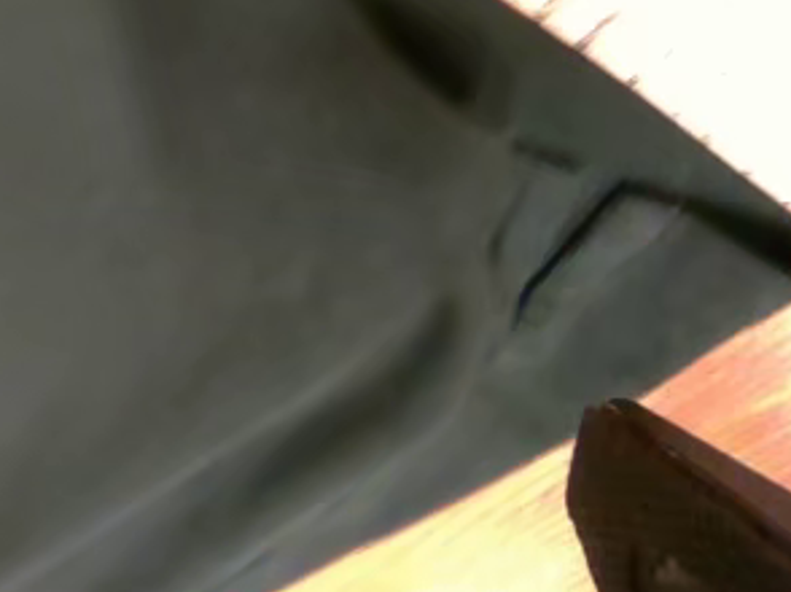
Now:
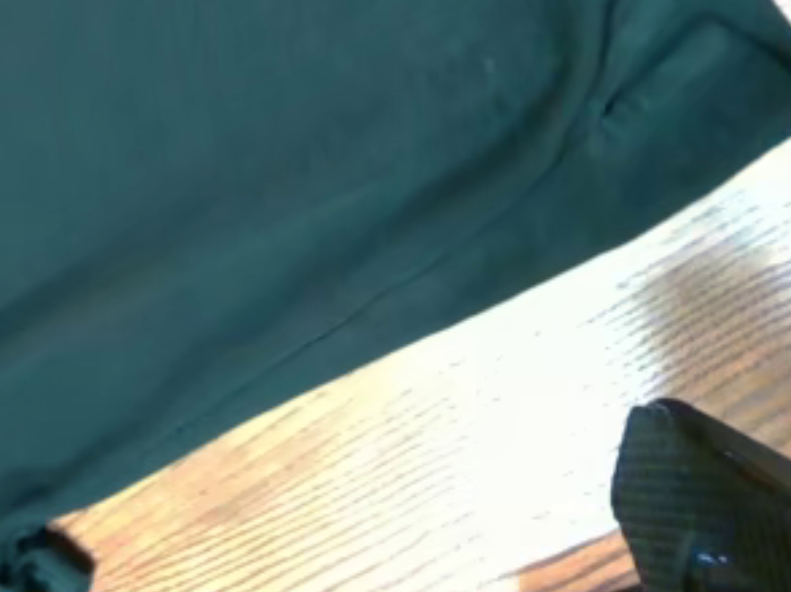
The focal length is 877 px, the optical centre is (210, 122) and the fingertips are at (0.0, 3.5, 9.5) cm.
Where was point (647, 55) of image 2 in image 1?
[554, 244]
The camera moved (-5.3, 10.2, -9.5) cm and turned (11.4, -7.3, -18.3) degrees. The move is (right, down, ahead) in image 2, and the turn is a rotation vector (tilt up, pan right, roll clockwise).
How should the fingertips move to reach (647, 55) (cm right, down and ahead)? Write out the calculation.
In image 1: (554, 244)
Lens distortion: small
Corrected for the turn = (554, 244) rotated by (-11.4, 7.3, 18.3) degrees = (622, 577)
Disparity in y = 577 − 55 = 522 px
Pixels from centre = 577 − 122 = 455 px
Depth = (focal length × move down − pixels from centre × move ahead) / disparity = (877 × 10.2 − 455 × (-9.5)) / 522 = (8945.4 − (-4322.5)) / 522 = 13267.9 / 522 = 25.4 cm
Right of the camera = (x − centre x) × depth / focal length = (647 − 210) × 25.4 / 877 = 12.7 cm
Down from the camera = (y − centre y) × depth / focal length = (55 − 122) × 25.4 / 877 = -1.9 cm
From the fingertips = (right, down, depth) − fingertips = (12.7, -1.9, 25.4) − (0.0, 3.5, 9.5) = (12.7, -5.4, 15.9) cm
If I closed now, would that point be between the fingertips? no
